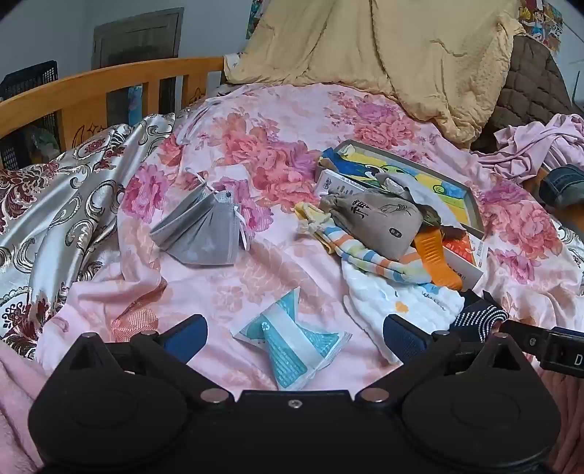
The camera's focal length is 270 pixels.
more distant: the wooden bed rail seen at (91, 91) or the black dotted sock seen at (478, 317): the wooden bed rail
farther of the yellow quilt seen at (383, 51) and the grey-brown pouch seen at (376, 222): the yellow quilt
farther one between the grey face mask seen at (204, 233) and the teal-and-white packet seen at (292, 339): the grey face mask
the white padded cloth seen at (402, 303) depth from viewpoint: 0.263 m
